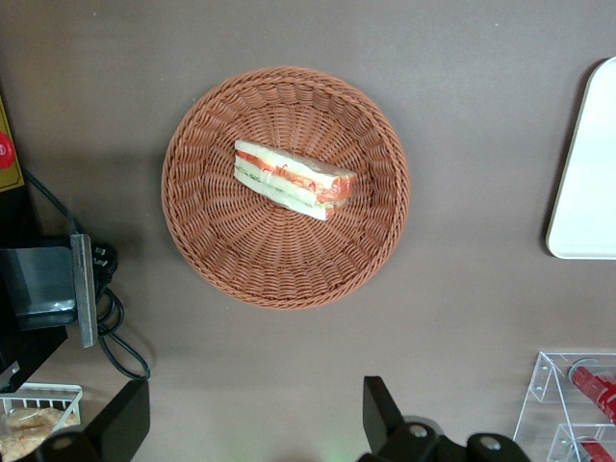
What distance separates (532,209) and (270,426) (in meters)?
0.539

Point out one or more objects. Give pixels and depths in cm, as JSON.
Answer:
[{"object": "cream tray", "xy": [587, 174], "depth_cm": 50.4}, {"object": "round reddish-brown basket", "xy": [279, 269], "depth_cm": 52.6}, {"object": "sandwich", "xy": [294, 178], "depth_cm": 38.7}]

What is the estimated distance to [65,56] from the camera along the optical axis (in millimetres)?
435

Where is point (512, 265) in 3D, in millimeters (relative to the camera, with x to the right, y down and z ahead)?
(297, 43, 548)

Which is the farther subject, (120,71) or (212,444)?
(212,444)

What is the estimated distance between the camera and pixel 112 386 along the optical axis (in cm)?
59.7

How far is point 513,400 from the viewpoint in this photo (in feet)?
2.085

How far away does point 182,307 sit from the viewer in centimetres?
55.2

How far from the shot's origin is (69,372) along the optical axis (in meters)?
0.585

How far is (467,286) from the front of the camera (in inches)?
21.95

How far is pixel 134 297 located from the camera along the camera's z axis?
0.544 m

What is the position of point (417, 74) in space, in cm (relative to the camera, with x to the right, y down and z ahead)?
(13.0, -19.7, 45.5)

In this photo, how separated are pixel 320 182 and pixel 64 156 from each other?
34.4 cm

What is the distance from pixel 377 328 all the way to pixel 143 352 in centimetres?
36.5

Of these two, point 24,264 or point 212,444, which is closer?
point 24,264

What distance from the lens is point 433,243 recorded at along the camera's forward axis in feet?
1.746

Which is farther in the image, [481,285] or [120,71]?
[481,285]

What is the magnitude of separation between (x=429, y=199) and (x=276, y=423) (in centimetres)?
44.7
